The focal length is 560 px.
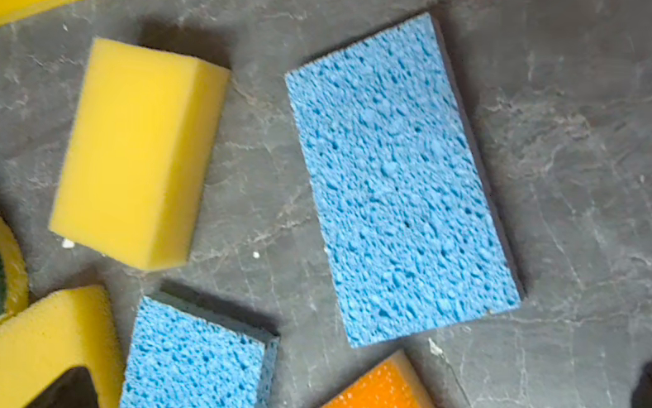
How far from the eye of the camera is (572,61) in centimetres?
22.3

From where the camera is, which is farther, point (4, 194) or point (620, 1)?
point (4, 194)

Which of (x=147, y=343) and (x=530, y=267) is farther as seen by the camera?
(x=147, y=343)

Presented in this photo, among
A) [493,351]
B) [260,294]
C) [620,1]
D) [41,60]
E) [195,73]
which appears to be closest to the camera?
[620,1]

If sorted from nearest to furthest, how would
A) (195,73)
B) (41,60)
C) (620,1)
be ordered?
(620,1)
(195,73)
(41,60)

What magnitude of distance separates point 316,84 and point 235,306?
0.112 metres

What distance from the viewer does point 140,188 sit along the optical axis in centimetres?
28.2

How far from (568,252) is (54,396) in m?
0.193

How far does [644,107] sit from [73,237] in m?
0.274

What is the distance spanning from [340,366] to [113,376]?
0.125 m

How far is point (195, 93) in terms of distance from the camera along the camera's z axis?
0.272 meters

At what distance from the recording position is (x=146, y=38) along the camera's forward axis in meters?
0.317

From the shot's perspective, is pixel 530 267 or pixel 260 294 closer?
pixel 530 267

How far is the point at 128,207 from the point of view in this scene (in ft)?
0.934

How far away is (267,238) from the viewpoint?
28.8 cm

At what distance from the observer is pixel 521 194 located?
0.235 m

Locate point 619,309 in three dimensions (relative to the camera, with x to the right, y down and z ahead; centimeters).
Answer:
(11.4, 3.6, 22.1)

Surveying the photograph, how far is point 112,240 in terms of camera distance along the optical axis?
11.38 inches

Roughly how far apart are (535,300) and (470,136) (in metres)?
0.067

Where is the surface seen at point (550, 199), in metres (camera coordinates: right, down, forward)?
(0.093, -0.003, 0.230)

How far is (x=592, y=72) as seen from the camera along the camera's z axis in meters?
0.220

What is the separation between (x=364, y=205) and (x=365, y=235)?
12mm

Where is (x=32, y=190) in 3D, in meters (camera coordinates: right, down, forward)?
(-0.178, -0.010, 0.354)
